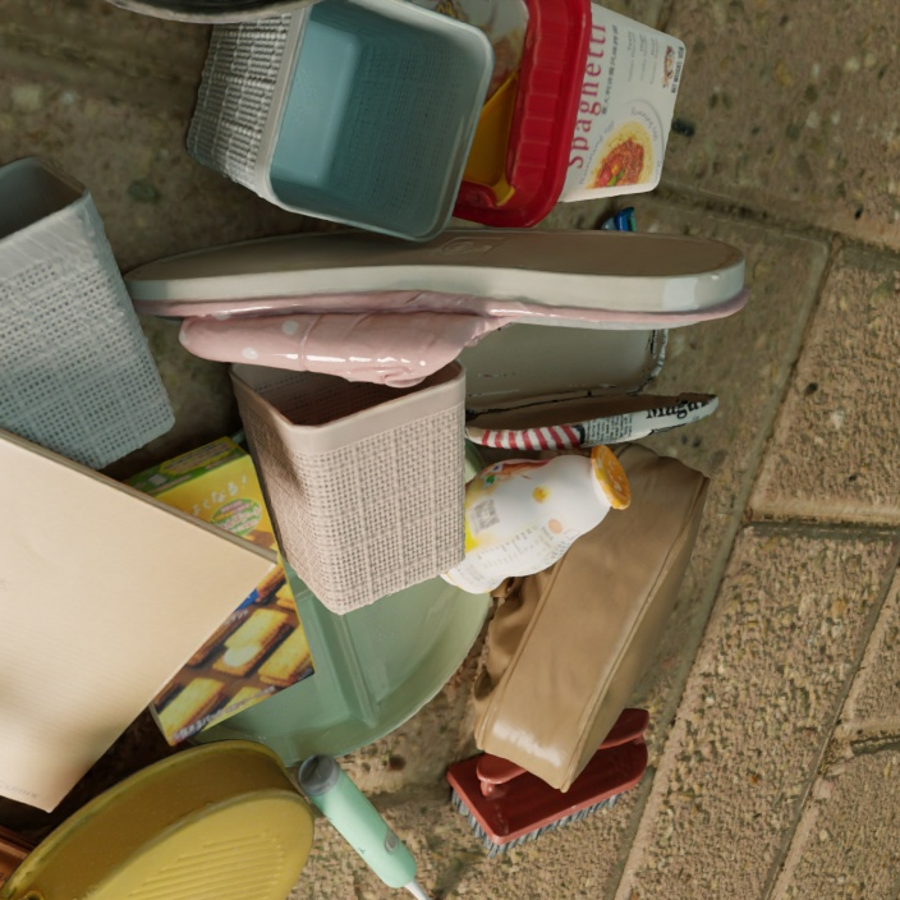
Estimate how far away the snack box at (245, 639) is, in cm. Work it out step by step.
Opposite edges: (163, 460), (237, 713)
Actual size: about 13.3 cm
Size in pixels = sqrt((237 - 163)^2 + (713 - 460)^2) = 264 px
Focal length: about 1170 px
Depth = focal length * actual size / size in pixels = 1170 * 13.3 / 264 = 58.9 cm
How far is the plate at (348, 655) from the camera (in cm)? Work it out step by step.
Opposite edges: (195, 737), (489, 599)
Actual size: about 18.3 cm
Size in pixels = sqrt((489 - 195)^2 + (737 - 599)^2) = 325 px
Depth = focal length * actual size / size in pixels = 1170 * 18.3 / 325 = 65.9 cm
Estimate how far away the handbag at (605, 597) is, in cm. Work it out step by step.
Opposite edges: (666, 456), (510, 760)
Actual size: about 20.6 cm
Size in pixels = sqrt((666 - 510)^2 + (760 - 456)^2) = 342 px
Depth = focal length * actual size / size in pixels = 1170 * 20.6 / 342 = 70.5 cm
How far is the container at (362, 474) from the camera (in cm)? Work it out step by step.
Opposite edges: (335, 376), (335, 614)
Actual size: about 11.6 cm
Size in pixels = 614 - 376 = 238 px
Depth = focal length * actual size / size in pixels = 1170 * 11.6 / 238 = 57.0 cm
